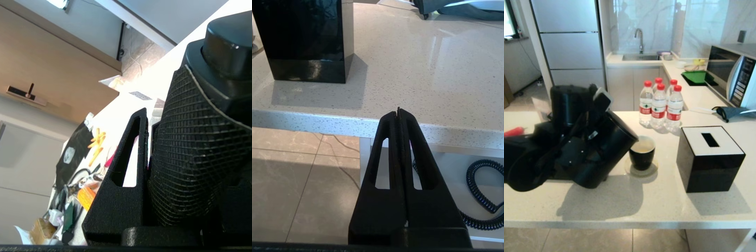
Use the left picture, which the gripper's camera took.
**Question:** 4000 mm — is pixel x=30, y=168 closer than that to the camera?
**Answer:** yes

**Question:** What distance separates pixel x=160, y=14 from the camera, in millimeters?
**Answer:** 1772 mm

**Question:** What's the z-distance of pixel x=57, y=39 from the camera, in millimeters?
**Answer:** 2817 mm

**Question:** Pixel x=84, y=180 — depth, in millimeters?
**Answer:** 714 mm

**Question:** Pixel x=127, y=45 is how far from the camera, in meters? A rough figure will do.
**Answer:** 3.35 m

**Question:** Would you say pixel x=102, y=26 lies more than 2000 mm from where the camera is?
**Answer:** yes

